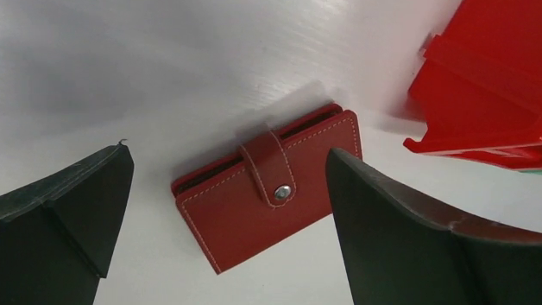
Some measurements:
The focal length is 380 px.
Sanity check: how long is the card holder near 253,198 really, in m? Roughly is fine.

0.10 m or so.

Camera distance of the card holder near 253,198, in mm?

203 mm.

